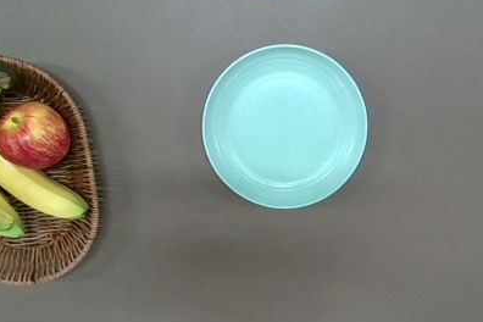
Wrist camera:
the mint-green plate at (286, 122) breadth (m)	0.196
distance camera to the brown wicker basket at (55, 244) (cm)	60.3
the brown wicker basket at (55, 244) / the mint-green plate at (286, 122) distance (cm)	33.3
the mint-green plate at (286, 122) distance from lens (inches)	23.0
